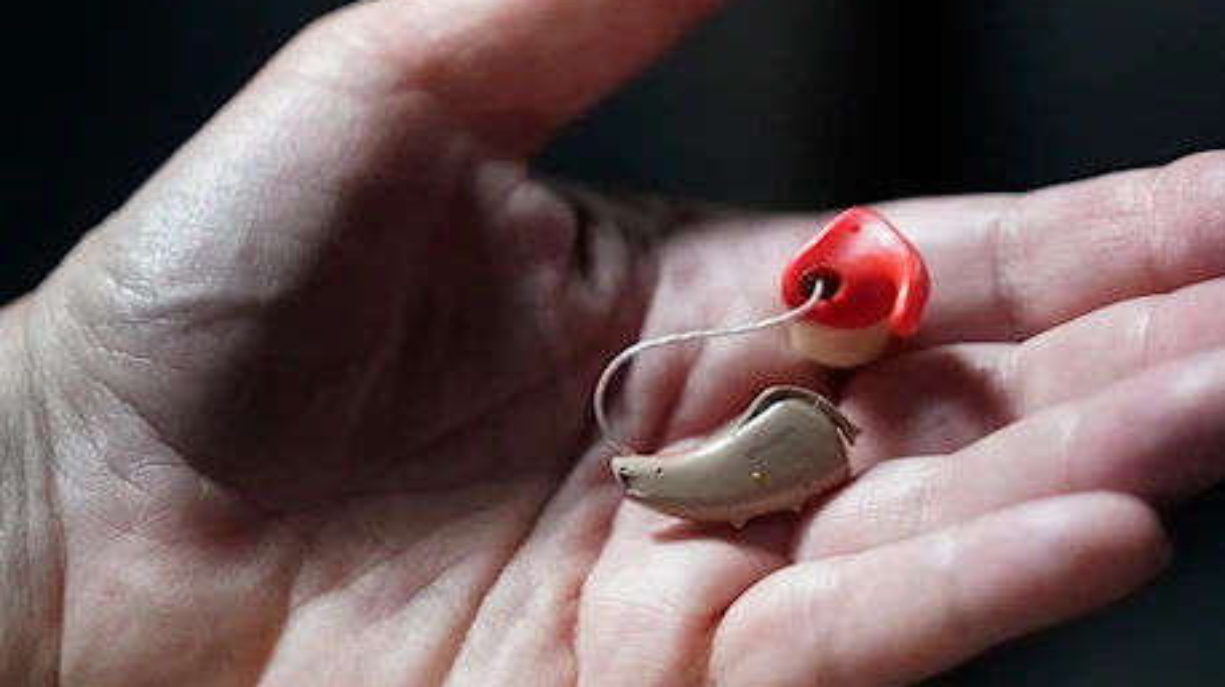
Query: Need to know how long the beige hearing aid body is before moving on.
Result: 2.7 centimetres
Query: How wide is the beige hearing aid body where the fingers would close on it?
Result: 1.1 centimetres
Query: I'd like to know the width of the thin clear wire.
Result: 0.1 centimetres
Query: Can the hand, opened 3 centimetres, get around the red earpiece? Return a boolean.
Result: True
